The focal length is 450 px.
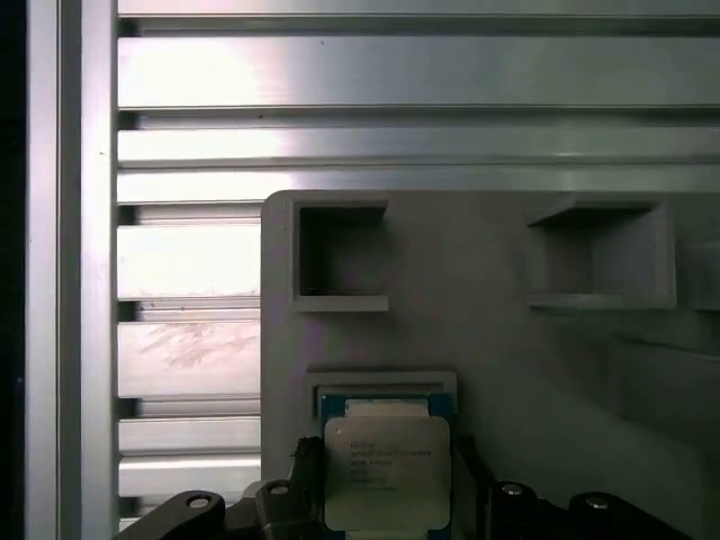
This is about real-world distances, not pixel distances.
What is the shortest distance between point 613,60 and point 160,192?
20.2cm

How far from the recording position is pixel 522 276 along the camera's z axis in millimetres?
181

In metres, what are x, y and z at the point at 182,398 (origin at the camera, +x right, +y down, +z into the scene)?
(-0.072, 0.051, 0.183)

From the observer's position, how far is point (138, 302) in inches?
7.27

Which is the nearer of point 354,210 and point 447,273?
point 354,210

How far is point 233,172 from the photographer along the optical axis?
186 mm

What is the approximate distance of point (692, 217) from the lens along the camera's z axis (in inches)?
7.28

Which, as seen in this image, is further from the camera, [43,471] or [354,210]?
[43,471]

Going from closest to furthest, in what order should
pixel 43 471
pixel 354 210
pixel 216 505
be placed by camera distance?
pixel 216 505 < pixel 354 210 < pixel 43 471

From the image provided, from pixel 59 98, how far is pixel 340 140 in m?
0.118

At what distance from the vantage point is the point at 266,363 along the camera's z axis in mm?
177

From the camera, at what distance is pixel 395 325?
0.588ft

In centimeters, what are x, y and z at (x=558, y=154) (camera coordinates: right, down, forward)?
(8.6, -5.2, 19.0)

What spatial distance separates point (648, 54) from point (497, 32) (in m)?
0.067

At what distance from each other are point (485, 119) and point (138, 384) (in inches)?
7.20

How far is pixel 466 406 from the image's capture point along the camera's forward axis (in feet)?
0.587

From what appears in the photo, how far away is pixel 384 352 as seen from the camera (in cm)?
17.9

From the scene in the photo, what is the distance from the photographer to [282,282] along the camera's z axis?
17.9 centimetres

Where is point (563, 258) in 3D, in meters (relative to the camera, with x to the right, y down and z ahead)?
(0.083, -0.007, 0.181)

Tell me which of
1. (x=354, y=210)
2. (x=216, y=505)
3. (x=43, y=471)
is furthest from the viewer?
(x=43, y=471)

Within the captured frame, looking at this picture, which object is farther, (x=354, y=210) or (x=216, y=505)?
(x=354, y=210)

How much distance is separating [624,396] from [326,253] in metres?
0.130

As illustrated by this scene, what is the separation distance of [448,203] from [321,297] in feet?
0.240
